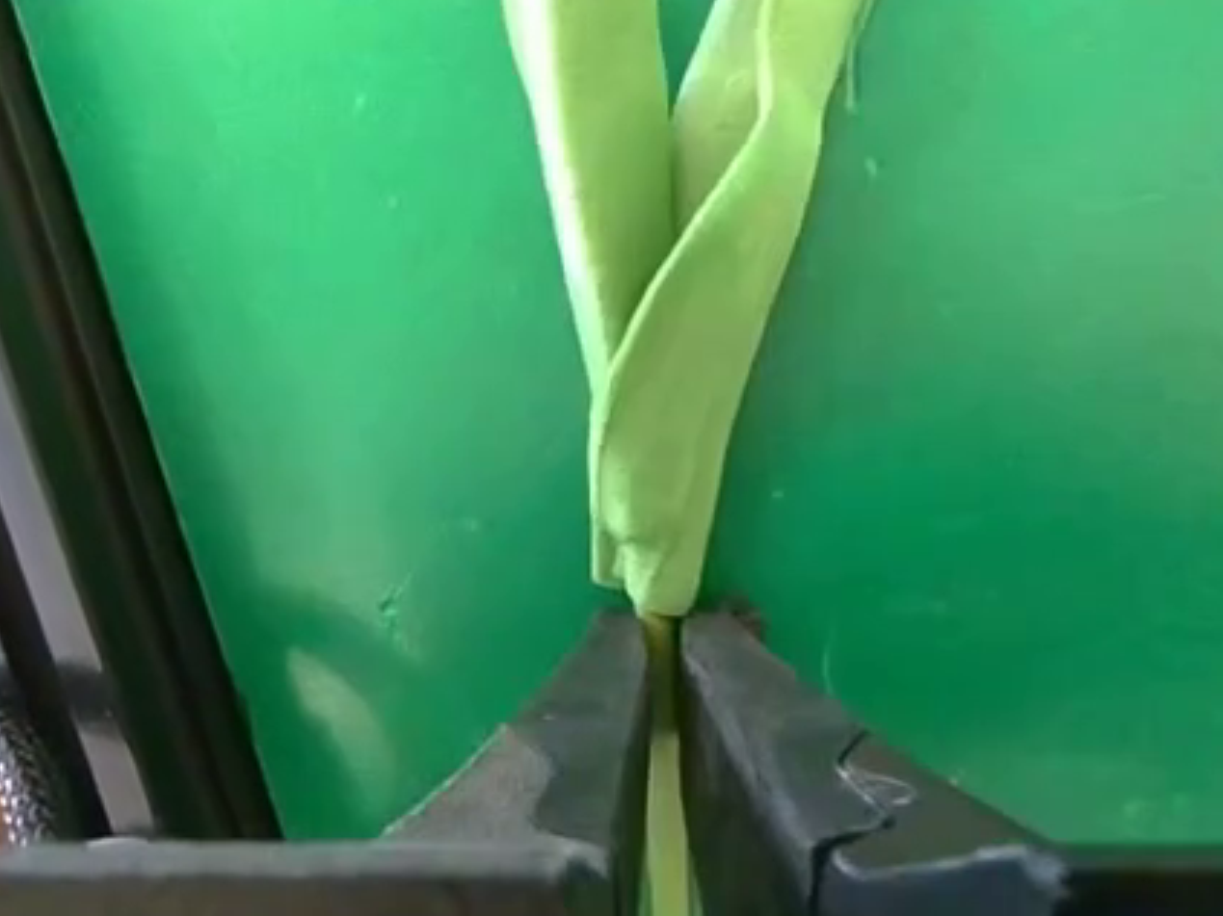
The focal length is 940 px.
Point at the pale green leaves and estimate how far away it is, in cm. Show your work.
Position in the image: (675, 304)
Edge pixels: (688, 70), (688, 611)
Size in the image = 611 − 70 = 541 px
Physical size ≈ 5.8 cm
Depth = focal length × physical size ÷ size in the image = 940 × 5.8 ÷ 541 = 10.1 cm
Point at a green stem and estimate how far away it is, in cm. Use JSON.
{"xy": [651, 631], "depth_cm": 10.1}
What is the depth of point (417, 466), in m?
0.11
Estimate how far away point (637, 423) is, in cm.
9.9
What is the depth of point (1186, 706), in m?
0.10
